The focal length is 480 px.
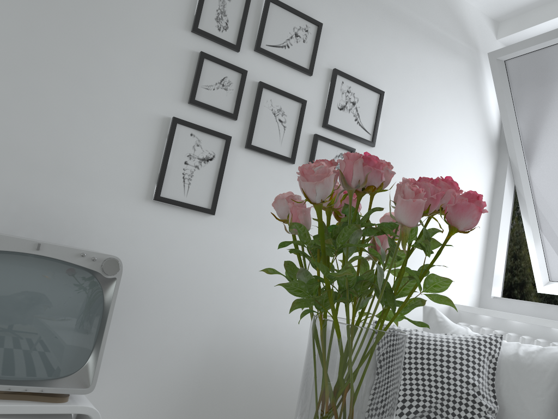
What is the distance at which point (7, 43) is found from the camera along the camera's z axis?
148 cm

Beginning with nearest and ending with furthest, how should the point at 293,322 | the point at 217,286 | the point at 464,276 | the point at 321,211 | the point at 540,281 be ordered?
the point at 321,211
the point at 217,286
the point at 293,322
the point at 464,276
the point at 540,281

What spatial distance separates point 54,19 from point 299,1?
0.97 m

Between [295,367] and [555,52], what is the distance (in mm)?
1881

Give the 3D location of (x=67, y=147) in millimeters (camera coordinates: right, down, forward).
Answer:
(-682, -199, 1556)

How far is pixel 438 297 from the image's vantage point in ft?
2.49

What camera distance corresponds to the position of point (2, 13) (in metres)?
1.47

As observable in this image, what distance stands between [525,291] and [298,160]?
6.01m

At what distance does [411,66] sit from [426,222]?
1694mm

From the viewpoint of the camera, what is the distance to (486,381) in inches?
65.2

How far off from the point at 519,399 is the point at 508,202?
1.24 m

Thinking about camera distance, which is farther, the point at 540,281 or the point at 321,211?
the point at 540,281

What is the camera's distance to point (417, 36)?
236 cm

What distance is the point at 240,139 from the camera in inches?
73.5

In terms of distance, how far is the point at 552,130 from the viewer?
239cm

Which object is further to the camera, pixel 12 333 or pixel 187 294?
pixel 187 294

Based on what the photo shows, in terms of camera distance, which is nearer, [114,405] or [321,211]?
[321,211]

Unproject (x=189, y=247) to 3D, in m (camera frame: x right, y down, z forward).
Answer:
(-0.32, 0.14, 1.75)

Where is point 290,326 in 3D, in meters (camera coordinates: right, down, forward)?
(0.05, 0.47, 1.96)

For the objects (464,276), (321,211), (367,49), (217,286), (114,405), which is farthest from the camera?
(464,276)

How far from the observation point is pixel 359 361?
0.75 m

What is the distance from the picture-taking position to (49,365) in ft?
3.86

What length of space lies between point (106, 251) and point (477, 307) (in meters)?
1.90
